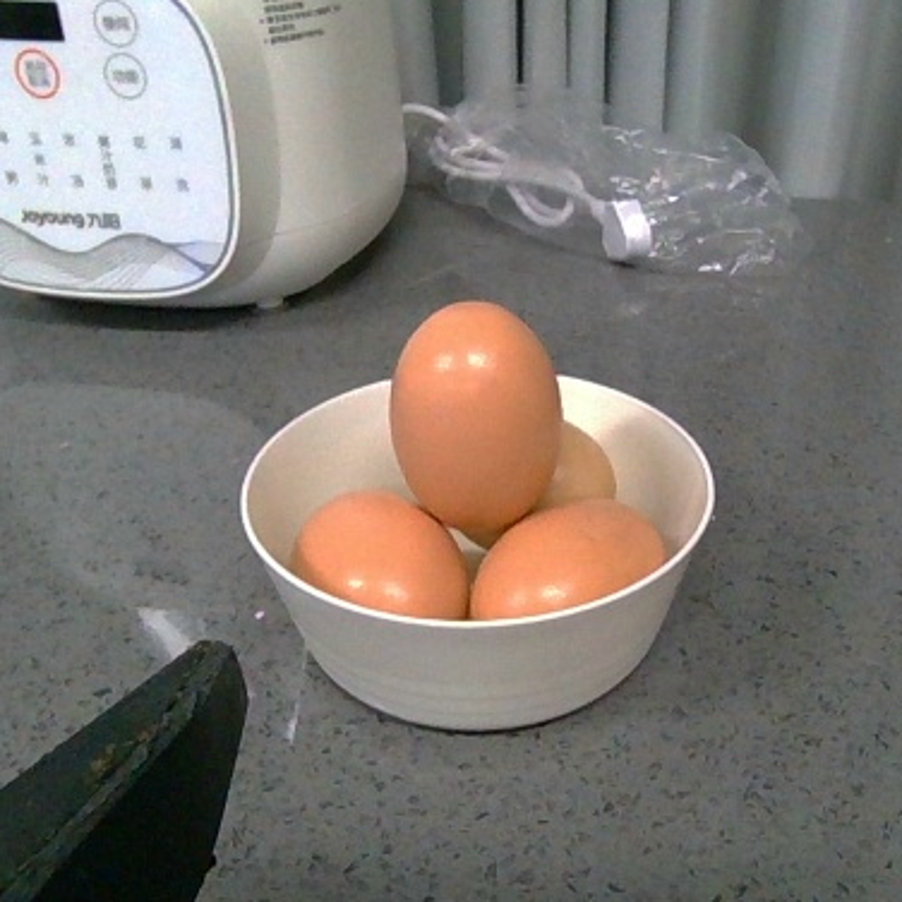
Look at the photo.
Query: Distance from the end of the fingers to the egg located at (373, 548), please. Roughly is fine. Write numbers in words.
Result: Fourteen centimetres.
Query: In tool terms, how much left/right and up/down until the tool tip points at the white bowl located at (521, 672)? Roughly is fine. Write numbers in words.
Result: Left: one centimetre, down: eight centimetres.
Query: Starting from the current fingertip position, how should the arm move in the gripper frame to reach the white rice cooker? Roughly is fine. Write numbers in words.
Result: Left: sixteen centimetres, up: two centimetres, forward: thirty-one centimetres.
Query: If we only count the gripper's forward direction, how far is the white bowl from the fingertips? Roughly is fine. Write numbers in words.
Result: Eight centimetres.
